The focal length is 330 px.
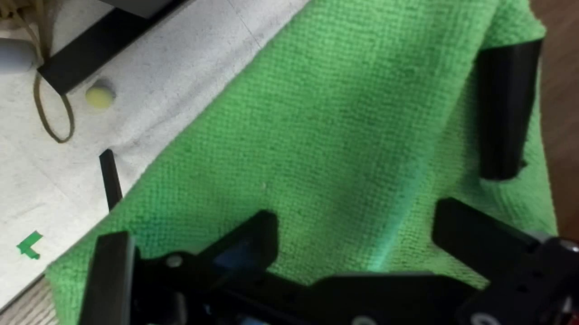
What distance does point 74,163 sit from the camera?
81.5cm

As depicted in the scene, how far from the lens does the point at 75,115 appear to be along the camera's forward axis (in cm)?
78.0

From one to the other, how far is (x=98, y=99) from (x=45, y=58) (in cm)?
13.2

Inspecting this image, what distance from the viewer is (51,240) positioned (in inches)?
34.24

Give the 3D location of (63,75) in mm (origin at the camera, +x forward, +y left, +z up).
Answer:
(731, 502, 196)

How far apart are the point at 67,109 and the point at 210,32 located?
37.8cm

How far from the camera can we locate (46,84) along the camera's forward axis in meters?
0.75

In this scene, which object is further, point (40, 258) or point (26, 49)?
point (40, 258)

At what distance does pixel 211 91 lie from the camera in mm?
803

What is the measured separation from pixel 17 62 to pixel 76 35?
0.407ft

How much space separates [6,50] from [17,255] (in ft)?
1.77

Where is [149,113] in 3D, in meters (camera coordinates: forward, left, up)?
(0.800, 0.343, 0.123)

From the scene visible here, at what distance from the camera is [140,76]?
2.532 ft

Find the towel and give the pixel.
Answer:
(339, 144)

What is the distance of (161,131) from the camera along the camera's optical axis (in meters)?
0.82

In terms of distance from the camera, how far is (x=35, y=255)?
0.88m
